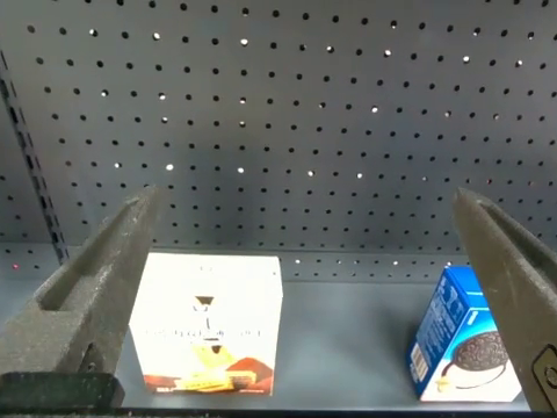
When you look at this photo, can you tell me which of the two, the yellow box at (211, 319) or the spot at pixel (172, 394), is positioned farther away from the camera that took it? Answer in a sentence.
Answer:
I'd go with the spot at pixel (172, 394).
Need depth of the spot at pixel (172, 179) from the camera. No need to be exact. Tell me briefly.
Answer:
Depth: 16 inches.
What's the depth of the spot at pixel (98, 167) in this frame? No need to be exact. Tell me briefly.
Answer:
Roughly 15 inches.
